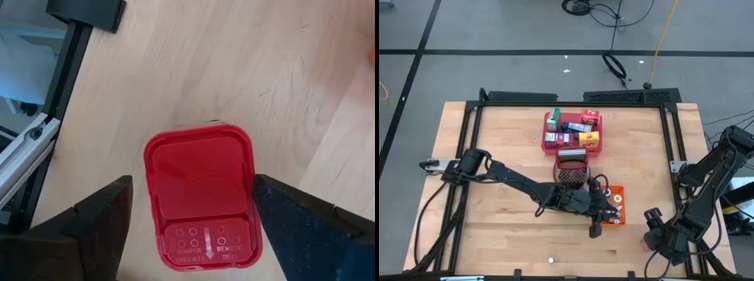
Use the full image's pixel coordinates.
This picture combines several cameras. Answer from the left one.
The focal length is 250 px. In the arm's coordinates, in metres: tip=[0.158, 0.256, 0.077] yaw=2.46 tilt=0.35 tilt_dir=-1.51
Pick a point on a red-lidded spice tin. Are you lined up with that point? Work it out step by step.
Red-lidded spice tin: at (202, 194)
Spot straight below the gripper: (192, 184)
Gap right in the picture ≈ 0.005 m
Gap up in the picture ≈ -0.003 m
Picture right, in the arm's axes = (cos(yaw), sin(yaw)) = (cos(2.46), sin(2.46)) = (-0.777, 0.630)
Picture up, in the arm's axes = (-sin(yaw), cos(yaw)) = (-0.630, -0.777)
Move = gap right × picture right + gap up × picture up = 0.005 × (-0.777, 0.630) + (-0.003) × (-0.630, -0.777) = (-0.002, 0.005) m
New position = tip + move = (0.158, 0.256) + (-0.002, 0.005) = (0.156, 0.261) m
Length of the move = √((-0.002)² + 0.005²) = 0.005 m
Lined up (within 0.02 m)? 0.005 < 0.02, so yes
